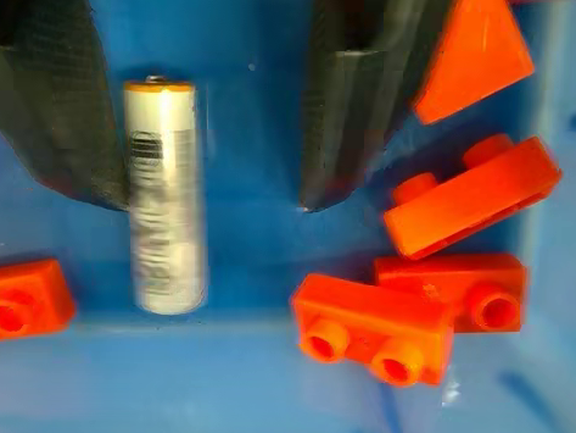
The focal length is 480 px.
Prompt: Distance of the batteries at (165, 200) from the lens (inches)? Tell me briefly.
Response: 3.9 in.

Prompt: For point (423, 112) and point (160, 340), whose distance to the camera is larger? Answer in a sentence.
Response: I think point (160, 340).

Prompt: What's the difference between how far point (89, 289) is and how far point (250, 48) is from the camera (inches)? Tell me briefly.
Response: Roughly 0.9 in farther from the camera.

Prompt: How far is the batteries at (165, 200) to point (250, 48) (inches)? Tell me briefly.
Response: Roughly 1.4 in.

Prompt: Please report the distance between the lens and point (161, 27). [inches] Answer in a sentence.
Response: I'd say 3.7 in.

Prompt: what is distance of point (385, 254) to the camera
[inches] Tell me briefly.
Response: Roughly 4.3 in from the viewpoint.

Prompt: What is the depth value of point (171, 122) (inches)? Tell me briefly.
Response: Estimated at 3.7 in.

